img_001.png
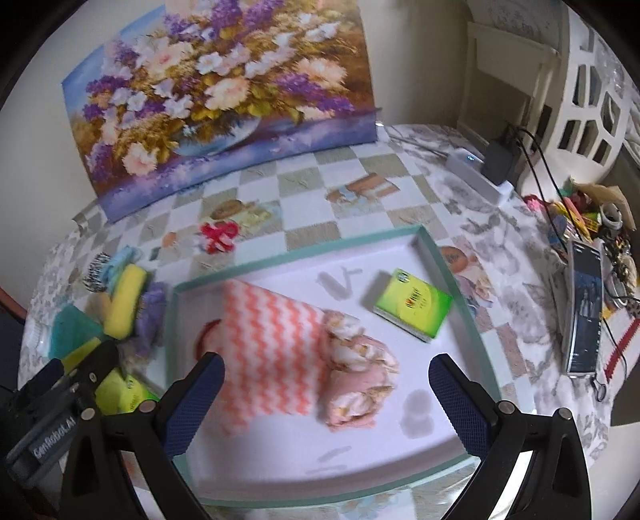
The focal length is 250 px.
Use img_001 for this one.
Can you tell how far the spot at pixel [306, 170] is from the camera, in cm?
About 35.9 centimeters
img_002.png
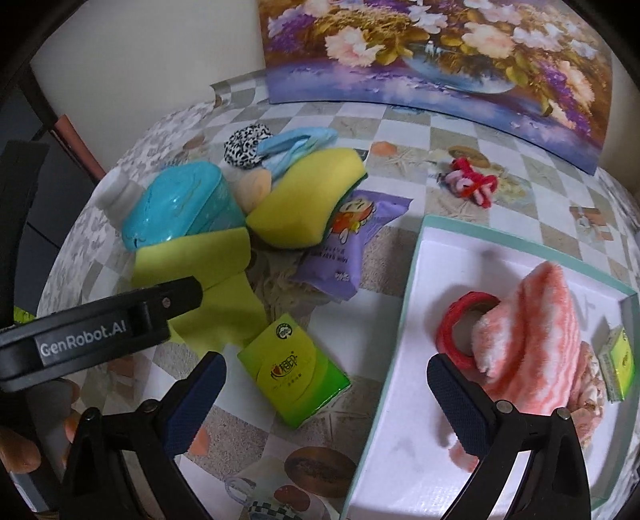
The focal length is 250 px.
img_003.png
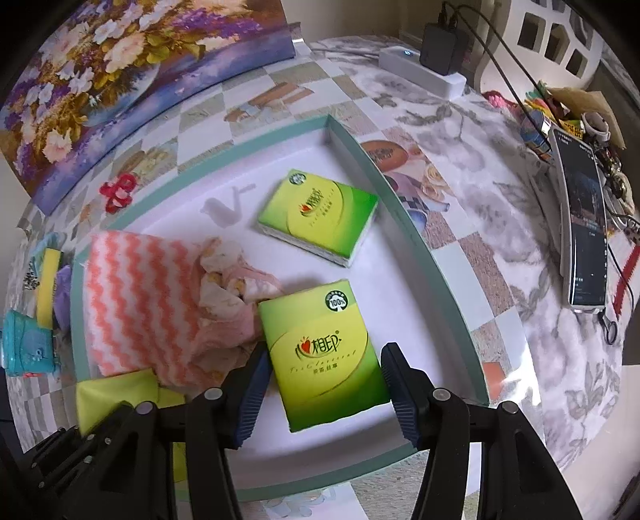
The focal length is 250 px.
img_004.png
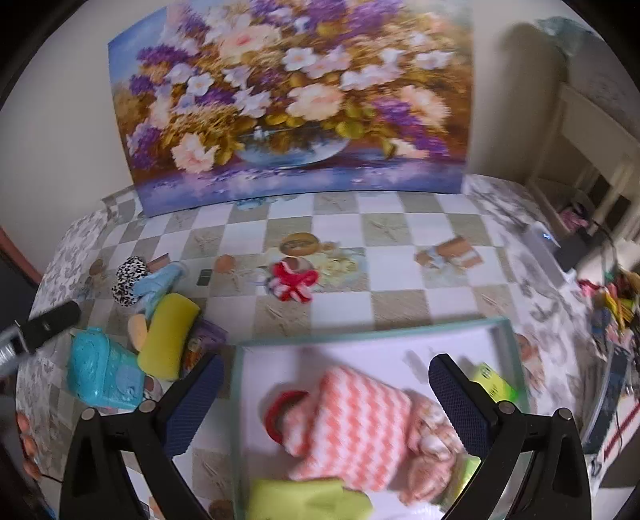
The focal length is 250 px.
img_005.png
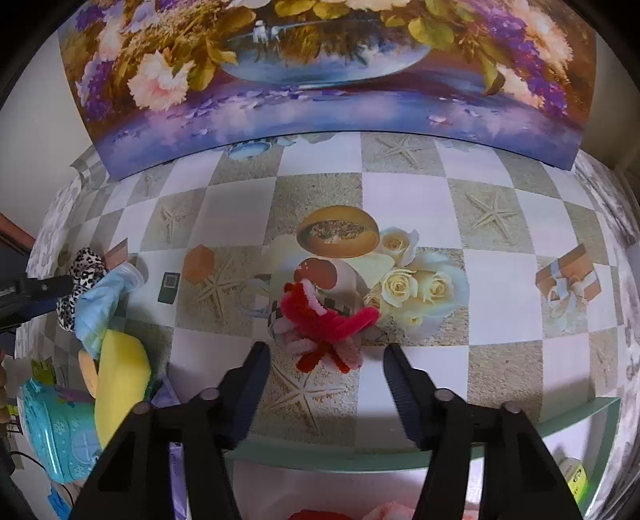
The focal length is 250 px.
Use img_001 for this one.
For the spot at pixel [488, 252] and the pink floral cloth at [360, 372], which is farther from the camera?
The spot at pixel [488, 252]
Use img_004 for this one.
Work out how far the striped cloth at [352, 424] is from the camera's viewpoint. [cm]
About 16.1 centimeters
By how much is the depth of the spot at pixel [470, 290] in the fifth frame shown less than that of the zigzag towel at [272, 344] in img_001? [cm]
5.6 centimeters
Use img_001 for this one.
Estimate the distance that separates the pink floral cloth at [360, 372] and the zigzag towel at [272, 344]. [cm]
About 7.3 centimeters
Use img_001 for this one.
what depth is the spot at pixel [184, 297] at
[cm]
About 25.4 centimeters
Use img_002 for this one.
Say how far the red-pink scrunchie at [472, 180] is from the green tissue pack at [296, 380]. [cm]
About 22.2 centimeters
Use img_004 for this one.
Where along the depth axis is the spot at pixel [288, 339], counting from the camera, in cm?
About 23.0 centimeters
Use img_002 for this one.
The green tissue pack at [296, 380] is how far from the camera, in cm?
About 13.9 centimeters
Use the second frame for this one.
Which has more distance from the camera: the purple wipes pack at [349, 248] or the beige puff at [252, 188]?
The beige puff
